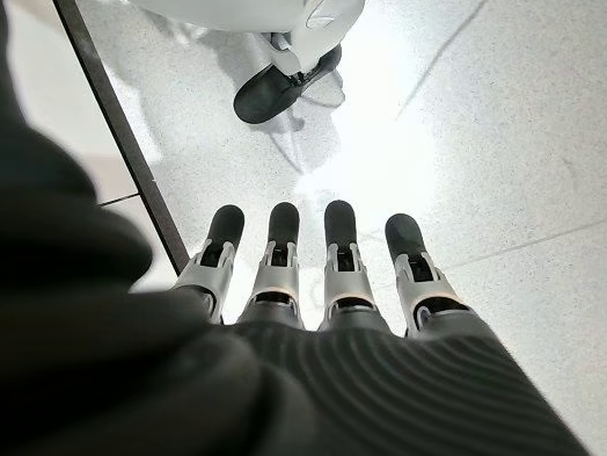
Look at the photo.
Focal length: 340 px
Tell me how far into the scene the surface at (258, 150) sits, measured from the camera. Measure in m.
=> The surface at (258, 150) sits about 0.551 meters away.
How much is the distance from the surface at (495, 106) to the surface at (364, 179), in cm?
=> My estimate is 21.6 centimeters.
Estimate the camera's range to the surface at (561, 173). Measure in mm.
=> Depth: 542 millimeters.
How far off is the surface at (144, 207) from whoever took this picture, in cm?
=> 47.4 centimeters from the camera.
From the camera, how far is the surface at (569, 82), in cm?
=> Depth: 51.6 centimeters.
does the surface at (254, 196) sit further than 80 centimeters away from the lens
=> No.
